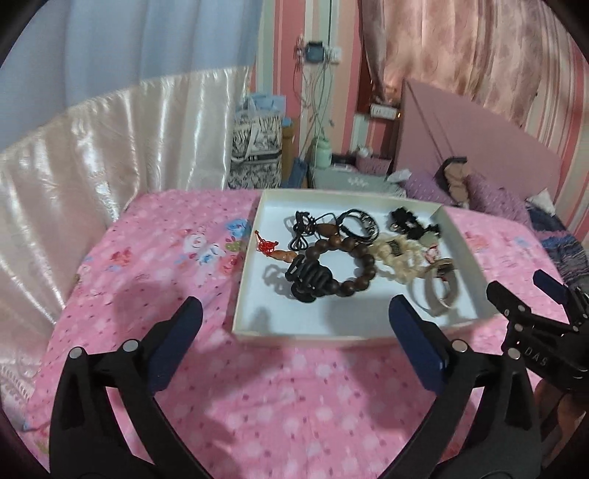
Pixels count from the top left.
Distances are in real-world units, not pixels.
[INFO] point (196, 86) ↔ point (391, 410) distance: 735 millimetres
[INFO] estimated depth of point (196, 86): 469 millimetres
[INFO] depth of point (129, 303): 218 millimetres
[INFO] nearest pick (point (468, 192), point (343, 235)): point (343, 235)
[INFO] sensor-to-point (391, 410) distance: 157 millimetres
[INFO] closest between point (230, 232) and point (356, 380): point (356, 380)
